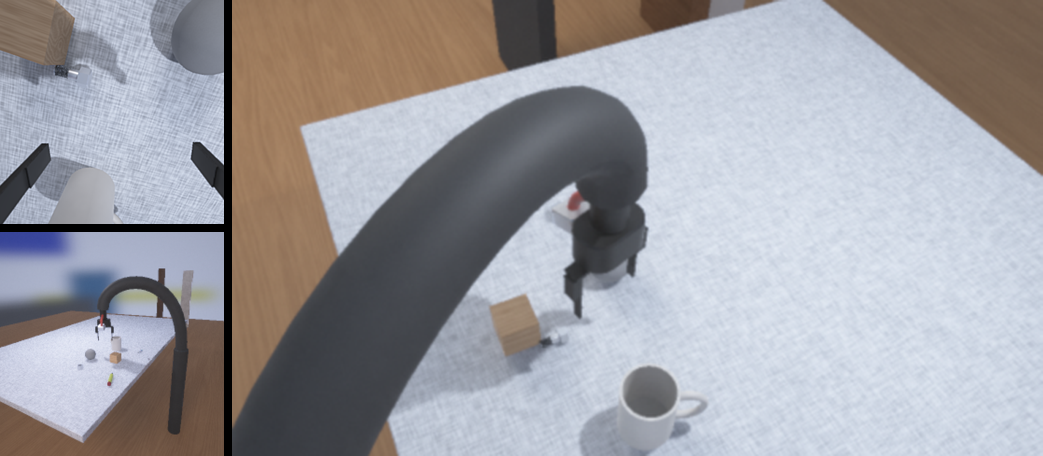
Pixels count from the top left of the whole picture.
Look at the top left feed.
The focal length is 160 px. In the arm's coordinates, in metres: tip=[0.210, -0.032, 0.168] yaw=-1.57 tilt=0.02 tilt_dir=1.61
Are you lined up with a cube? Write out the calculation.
Cube: at (28, 25)
Spot straight below the gripper: (121, 106)
Offset right in the image ≈ -0.071 m
Offset up in the image ≈ 0.080 m
Image right, in the arm's axes = (cos(yaw), sin(yaw)) = (cos(-1.57), sin(-1.57)) = (0.001, -1.000)
Image up, in the arm's axes = (-sin(yaw), cos(yaw)) = (1.000, 0.001)
Move = offset right · image right + offset up · image up = -0.071 · (0.001, -1.000) + 0.080 · (1.000, 0.001) = (0.080, 0.071) m
Goal = tip + move = (0.210, -0.032) + (0.080, 0.071) = (0.290, 0.039) m
Length of the move = √(0.080² + 0.071²) = 0.107 m
Lined up (within 0.02 m)? 0.107 ≥ 0.02, so no
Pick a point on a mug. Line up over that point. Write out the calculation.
Mug: at (85, 207)
Spot straight below the gripper: (121, 106)
Offset right in the image ≈ -0.035 m
Offset up in the image ≈ -0.086 m
Image right, in the arm's axes = (cos(yaw), sin(yaw)) = (cos(-1.57), sin(-1.57)) = (0.001, -1.000)
Image up, in the arm's axes = (-sin(yaw), cos(yaw)) = (1.000, 0.001)
Move = offset right · image right + offset up · image up = -0.035 · (0.001, -1.000) + (-0.086) · (1.000, 0.001) = (-0.086, 0.035) m
Goal = tip + move = (0.210, -0.032) + (-0.086, 0.035) = (0.124, 0.003) m
Length of the move = √((-0.086)² + 0.035²) = 0.093 m
Lined up already (within 0.02 m)? 0.093 ≥ 0.02, so no
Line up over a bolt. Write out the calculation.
Bolt: at (75, 75)
Spot straight below the gripper: (121, 106)
Offset right in the image ≈ -0.048 m
Offset up in the image ≈ 0.039 m
Image right, in the arm's axes = (cos(yaw), sin(yaw)) = (cos(-1.57), sin(-1.57)) = (0.001, -1.000)
Image up, in the arm's axes = (-sin(yaw), cos(yaw)) = (1.000, 0.001)
Move = offset right · image right + offset up · image up = -0.048 · (0.001, -1.000) + 0.039 · (1.000, 0.001) = (0.039, 0.048) m
Goal = tip + move = (0.210, -0.032) + (0.039, 0.048) = (0.249, 0.016) m
Length of the move = √(0.039² + 0.048²) = 0.062 m
Lined up already (within 0.02 m)? 0.062 ≥ 0.02, so no
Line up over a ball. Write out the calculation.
Ball: at (218, 30)
Spot straight below the gripper: (121, 106)
Offset right in the image ≈ 0.066 m
Offset up in the image ≈ 0.070 m
Image right, in the arm's axes = (cos(yaw), sin(yaw)) = (cos(-1.57), sin(-1.57)) = (0.001, -1.000)
Image up, in the arm's axes = (-sin(yaw), cos(yaw)) = (1.000, 0.001)
Move = offset right · image right + offset up · image up = 0.066 · (0.001, -1.000) + 0.070 · (1.000, 0.001) = (0.070, -0.066) m
Goal = tip + move = (0.210, -0.032) + (0.070, -0.066) = (0.280, -0.098) m
Length of the move = √(0.070² + (-0.066)²) = 0.096 m
Lined up already (within 0.02 m)? 0.096 ≥ 0.02, so no
